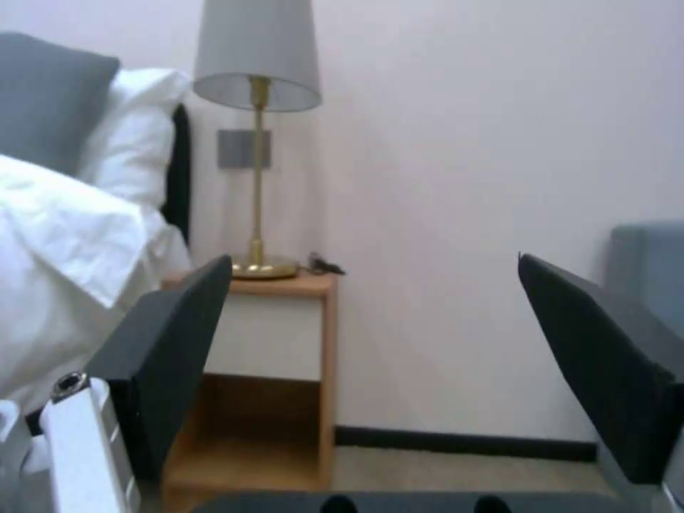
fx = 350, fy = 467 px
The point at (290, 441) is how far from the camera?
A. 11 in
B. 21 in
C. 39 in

C. 39 in

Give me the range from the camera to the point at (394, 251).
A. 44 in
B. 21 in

A. 44 in

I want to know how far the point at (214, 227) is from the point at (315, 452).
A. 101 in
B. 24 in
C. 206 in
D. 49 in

B. 24 in

